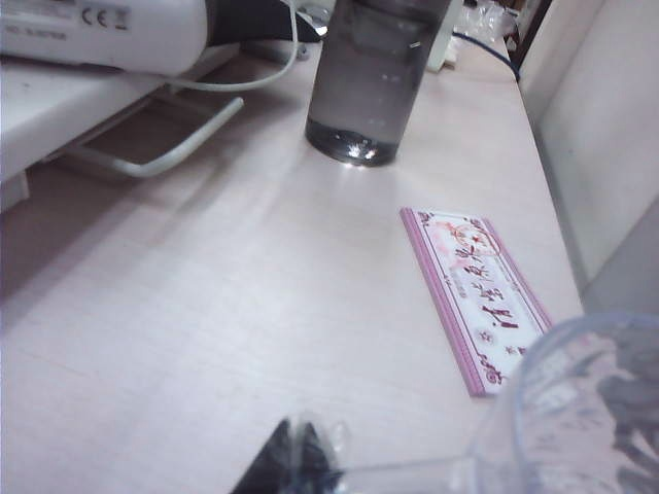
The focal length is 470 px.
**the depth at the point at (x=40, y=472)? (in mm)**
around 132 millimetres

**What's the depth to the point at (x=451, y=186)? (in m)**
around 0.338 metres

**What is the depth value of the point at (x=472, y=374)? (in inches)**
around 7.9 inches

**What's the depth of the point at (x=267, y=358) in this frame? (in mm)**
around 182 millimetres

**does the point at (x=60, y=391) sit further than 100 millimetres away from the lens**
yes

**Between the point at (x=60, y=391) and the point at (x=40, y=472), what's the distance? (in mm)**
around 27 millimetres

